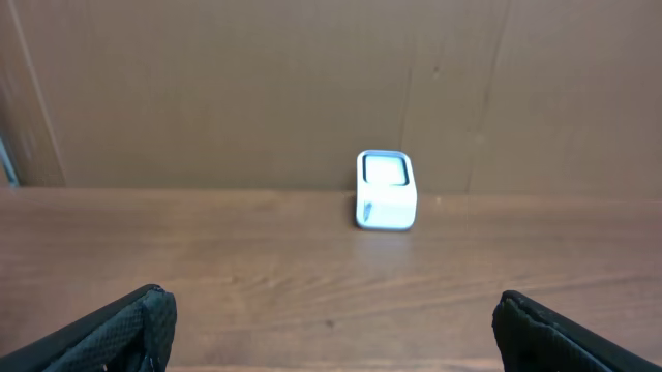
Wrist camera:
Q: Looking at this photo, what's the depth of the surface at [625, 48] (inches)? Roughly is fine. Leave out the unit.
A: 22
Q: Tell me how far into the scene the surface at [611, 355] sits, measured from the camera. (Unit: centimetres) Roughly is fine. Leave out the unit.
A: 6
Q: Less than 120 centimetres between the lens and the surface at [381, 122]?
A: yes
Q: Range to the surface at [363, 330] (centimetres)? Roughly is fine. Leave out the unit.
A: 34
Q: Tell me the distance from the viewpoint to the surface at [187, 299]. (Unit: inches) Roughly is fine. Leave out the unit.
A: 15
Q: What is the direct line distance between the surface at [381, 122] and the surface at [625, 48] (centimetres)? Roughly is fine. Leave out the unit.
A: 43
